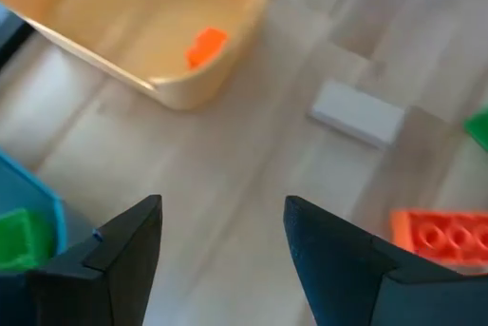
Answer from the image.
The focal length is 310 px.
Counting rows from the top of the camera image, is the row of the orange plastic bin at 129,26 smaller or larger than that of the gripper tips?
smaller
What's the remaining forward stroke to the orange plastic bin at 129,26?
20.5 centimeters
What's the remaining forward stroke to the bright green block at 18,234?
8.3 centimeters
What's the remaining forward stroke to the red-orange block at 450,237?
6.6 centimeters
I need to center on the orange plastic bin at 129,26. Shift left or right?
left
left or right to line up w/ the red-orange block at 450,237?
right
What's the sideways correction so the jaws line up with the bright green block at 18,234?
left by 13.6 centimeters
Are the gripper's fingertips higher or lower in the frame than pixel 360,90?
lower
